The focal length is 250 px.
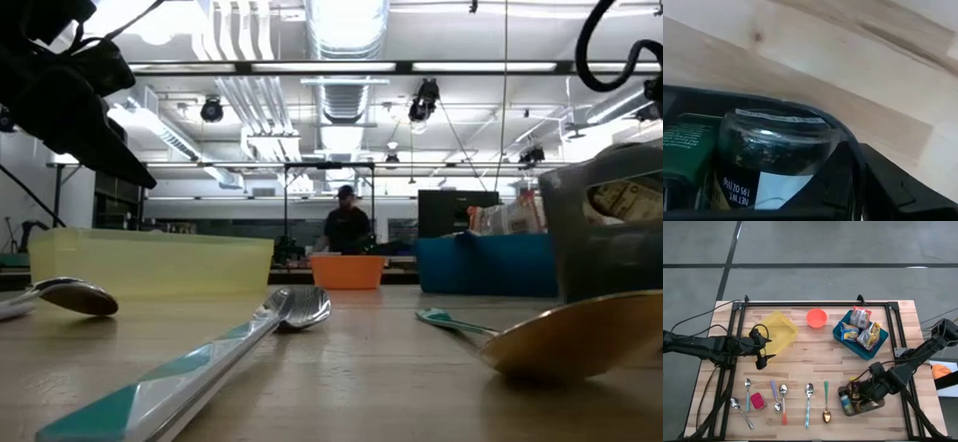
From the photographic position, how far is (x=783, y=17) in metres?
0.15

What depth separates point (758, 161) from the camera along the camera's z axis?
0.377 feet

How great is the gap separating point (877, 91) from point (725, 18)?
100 millimetres

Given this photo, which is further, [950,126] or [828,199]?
[950,126]

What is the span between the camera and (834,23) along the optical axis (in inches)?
5.97

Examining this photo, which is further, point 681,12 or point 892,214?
point 681,12

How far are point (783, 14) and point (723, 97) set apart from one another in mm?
62

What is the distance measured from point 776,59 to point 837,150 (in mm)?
82

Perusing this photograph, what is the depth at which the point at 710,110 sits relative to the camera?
0.542 ft

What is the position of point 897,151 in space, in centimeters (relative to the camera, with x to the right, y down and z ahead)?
(5.7, 2.7, 16.4)

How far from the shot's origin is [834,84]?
15.8 centimetres

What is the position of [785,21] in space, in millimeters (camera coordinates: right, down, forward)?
(-14, -53, 153)

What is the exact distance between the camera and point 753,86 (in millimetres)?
162

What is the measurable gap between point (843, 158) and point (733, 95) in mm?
99

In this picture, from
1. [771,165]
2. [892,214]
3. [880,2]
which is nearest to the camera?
[892,214]

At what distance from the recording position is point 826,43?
154 millimetres

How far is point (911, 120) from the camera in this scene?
159mm

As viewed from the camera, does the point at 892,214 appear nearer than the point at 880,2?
Yes

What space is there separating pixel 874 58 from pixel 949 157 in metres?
0.08

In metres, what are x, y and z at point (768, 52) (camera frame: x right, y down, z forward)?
(-0.024, -0.035, 0.157)

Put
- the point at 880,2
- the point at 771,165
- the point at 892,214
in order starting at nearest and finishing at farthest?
the point at 892,214
the point at 771,165
the point at 880,2

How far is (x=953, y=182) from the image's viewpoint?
16.5 centimetres

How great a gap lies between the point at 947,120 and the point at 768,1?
0.437ft
